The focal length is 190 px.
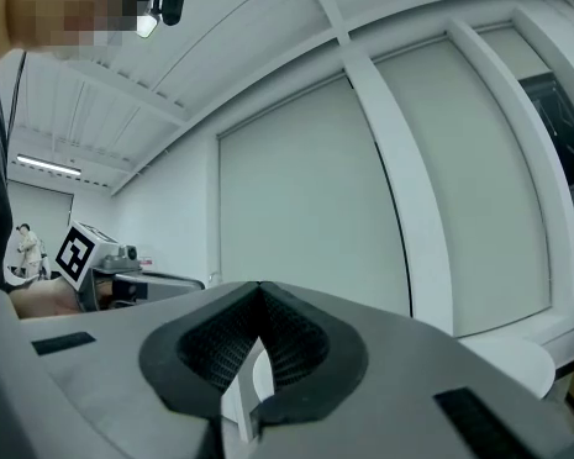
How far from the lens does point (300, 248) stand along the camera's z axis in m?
1.438

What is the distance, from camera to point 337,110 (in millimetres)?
1321

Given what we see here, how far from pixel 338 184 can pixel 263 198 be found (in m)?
0.656

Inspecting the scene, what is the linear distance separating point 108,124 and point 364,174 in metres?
3.137

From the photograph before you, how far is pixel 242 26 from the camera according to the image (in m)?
0.927

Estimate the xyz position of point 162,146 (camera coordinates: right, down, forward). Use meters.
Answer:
(-1.750, -1.136, 2.075)

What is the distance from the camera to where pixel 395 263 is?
1146 mm

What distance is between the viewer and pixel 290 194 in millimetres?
1493

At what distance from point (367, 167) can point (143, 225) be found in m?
3.084

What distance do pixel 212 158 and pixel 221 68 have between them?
0.966 m

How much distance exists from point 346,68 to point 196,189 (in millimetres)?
1829

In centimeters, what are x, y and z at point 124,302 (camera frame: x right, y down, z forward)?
(-18.1, 9.4, 16.4)

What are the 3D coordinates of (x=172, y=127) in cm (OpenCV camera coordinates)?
(-156.4, -136.8, 199.1)

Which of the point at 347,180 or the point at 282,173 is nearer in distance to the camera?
the point at 347,180

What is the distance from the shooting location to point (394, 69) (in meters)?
1.073

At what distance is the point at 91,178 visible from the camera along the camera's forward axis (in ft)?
9.542

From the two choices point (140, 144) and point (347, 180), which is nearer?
point (347, 180)

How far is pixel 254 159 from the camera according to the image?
1677 mm

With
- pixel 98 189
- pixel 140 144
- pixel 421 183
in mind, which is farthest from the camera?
pixel 98 189

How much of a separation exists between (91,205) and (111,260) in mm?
5613

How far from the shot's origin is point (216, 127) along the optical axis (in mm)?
1787

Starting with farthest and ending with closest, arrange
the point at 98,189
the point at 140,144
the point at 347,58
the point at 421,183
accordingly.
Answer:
the point at 98,189 > the point at 140,144 > the point at 347,58 > the point at 421,183
